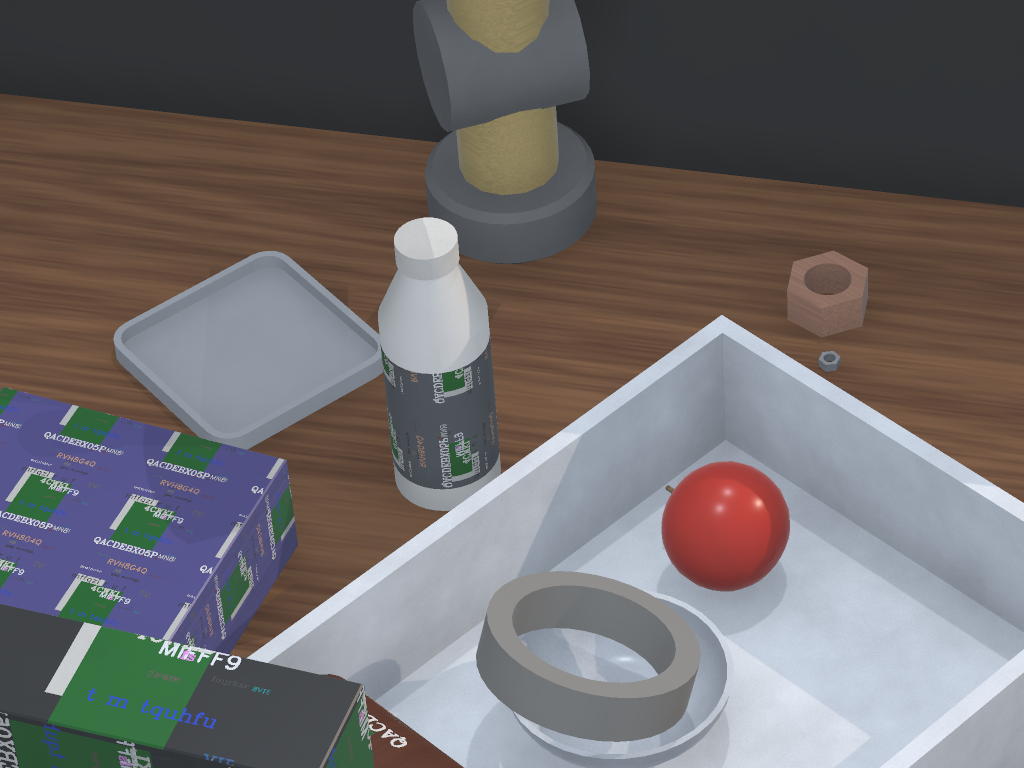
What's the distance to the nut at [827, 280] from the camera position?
Roughly 2.1 meters
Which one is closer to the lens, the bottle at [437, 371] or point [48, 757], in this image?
Point [48, 757]
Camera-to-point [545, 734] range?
Roughly 1.8 meters
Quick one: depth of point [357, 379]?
Roughly 2.0 meters
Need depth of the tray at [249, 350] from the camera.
Roughly 2.1 meters
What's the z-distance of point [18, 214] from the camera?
Roughly 2.2 meters
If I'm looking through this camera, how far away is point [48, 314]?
Roughly 2.1 meters
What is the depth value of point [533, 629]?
Roughly 1.9 meters
